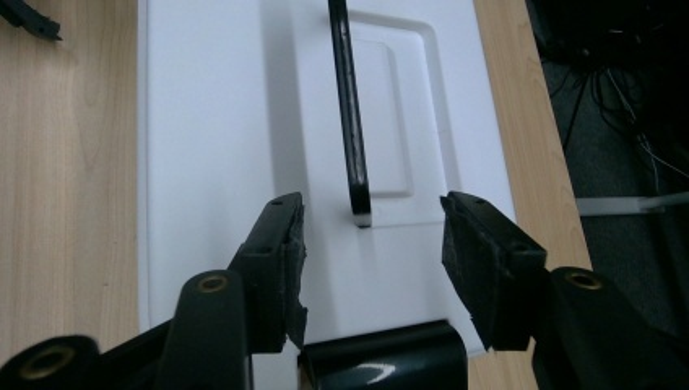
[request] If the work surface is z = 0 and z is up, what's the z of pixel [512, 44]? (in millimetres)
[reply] 0
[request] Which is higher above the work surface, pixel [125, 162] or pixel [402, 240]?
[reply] pixel [402, 240]
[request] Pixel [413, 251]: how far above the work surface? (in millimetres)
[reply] 141
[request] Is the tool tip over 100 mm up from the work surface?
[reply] Yes
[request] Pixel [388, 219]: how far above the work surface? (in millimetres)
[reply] 141
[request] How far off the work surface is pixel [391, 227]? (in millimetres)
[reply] 141
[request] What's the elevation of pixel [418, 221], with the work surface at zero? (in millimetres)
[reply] 141
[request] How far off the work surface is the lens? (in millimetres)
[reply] 288
